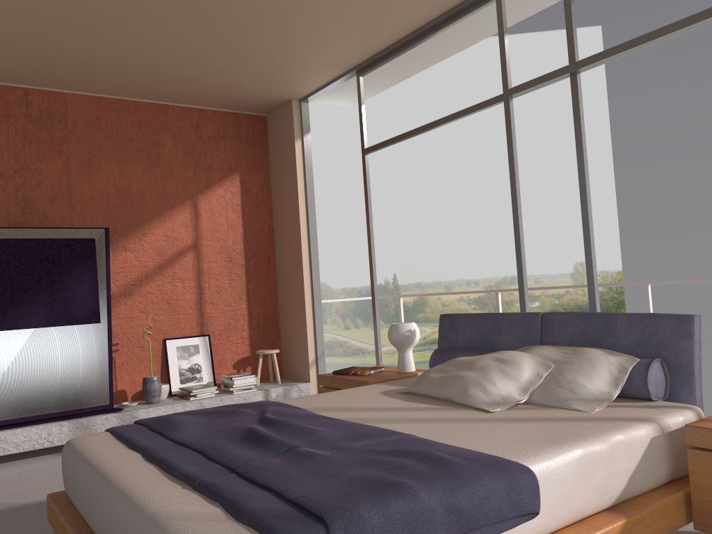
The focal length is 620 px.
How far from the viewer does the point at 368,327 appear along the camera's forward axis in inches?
908

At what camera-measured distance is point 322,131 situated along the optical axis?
925 inches

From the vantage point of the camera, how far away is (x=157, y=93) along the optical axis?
19.3 feet

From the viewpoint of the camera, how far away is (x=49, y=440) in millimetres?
4828

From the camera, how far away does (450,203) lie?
22988mm

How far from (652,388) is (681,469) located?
39 centimetres

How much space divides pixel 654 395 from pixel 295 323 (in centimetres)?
417

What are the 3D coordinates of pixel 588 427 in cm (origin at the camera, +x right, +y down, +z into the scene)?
(88, 61, 232)

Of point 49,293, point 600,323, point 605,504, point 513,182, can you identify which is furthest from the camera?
point 49,293

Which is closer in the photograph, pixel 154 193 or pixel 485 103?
pixel 485 103

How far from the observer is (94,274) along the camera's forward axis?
526 cm

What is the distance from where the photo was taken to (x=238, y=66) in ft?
17.5

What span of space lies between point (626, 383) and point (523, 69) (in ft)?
72.9

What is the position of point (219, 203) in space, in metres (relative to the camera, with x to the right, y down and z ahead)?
(-1.42, -0.66, 6.39)

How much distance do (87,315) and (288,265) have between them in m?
2.07

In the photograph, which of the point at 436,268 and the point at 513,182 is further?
the point at 436,268

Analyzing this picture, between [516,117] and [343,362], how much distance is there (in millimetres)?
11183

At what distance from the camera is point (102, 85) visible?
556 centimetres

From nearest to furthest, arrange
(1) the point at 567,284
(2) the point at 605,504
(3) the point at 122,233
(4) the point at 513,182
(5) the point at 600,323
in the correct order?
1. (2) the point at 605,504
2. (5) the point at 600,323
3. (4) the point at 513,182
4. (3) the point at 122,233
5. (1) the point at 567,284

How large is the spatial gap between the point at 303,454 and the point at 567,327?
1814 mm

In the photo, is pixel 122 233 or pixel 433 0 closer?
pixel 433 0

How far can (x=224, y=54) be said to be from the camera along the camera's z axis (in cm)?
505

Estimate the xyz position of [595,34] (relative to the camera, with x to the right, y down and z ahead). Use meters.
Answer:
(8.84, -8.58, 22.75)
